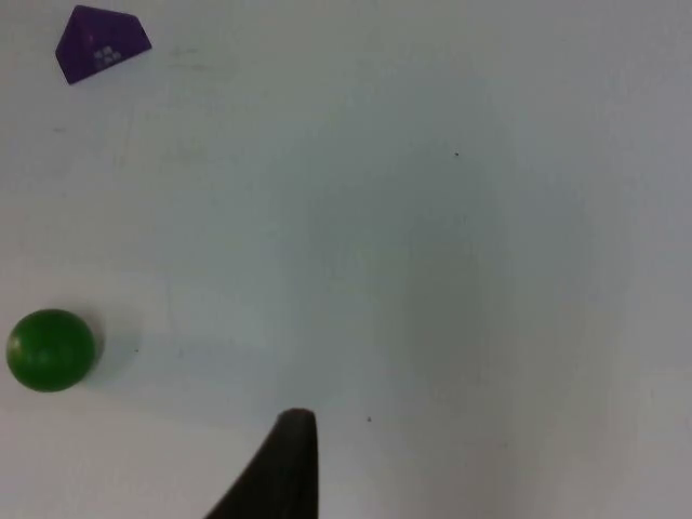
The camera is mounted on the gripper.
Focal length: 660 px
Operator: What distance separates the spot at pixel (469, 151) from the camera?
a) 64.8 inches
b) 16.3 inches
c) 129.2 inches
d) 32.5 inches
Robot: b)
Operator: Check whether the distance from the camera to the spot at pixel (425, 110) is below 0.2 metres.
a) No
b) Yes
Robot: a)
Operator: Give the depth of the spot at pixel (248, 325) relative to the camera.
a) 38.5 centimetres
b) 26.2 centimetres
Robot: a)
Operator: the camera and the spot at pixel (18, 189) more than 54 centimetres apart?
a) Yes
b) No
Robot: b)
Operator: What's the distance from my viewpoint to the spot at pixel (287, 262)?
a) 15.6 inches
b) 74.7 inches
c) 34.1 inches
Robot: a)
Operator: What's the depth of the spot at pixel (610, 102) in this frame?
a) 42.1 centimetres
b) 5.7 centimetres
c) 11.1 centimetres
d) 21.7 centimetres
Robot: a)
